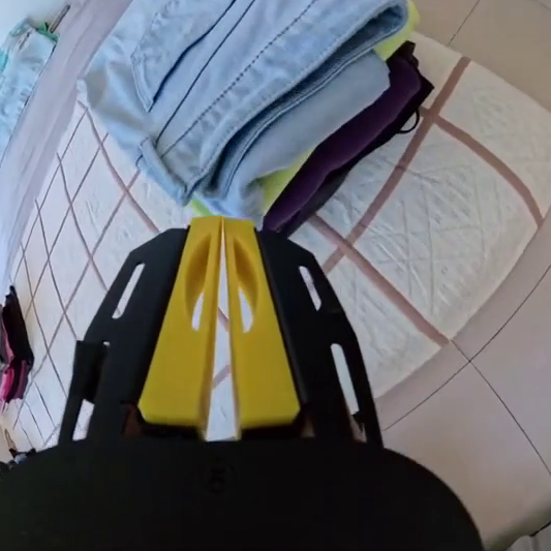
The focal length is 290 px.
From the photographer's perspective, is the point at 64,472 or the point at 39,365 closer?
the point at 64,472

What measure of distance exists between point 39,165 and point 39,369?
0.719 metres

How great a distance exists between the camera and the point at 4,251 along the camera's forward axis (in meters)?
0.886

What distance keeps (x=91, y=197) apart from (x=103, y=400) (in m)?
0.702

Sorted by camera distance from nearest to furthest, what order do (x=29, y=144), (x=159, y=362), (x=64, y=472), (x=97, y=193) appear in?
(x=64, y=472) < (x=159, y=362) < (x=97, y=193) < (x=29, y=144)

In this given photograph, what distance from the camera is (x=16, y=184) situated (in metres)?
0.869

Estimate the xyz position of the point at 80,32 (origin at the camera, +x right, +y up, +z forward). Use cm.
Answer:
(-75.1, 99.2, 73.2)

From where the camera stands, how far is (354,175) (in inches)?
13.78

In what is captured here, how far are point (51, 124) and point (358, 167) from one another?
3.505 ft

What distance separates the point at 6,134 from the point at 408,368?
6.191ft

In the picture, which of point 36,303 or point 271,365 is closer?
point 271,365

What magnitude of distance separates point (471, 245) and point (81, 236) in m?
0.771

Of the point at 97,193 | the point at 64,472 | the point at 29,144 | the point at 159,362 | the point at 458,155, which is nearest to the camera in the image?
the point at 64,472

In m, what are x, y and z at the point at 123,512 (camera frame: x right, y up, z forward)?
(-0.025, -0.043, 0.037)

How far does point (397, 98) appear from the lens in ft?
0.863

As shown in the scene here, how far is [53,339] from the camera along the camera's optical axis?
665 millimetres

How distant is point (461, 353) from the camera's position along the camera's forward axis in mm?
304

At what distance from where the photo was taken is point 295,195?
303 mm

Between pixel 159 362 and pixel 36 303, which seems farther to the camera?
pixel 36 303

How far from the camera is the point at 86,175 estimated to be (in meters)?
0.607

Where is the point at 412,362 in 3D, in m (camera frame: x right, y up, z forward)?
(0.167, -0.103, 0.324)

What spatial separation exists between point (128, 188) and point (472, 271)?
1.990 feet

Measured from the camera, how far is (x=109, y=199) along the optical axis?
56.0cm
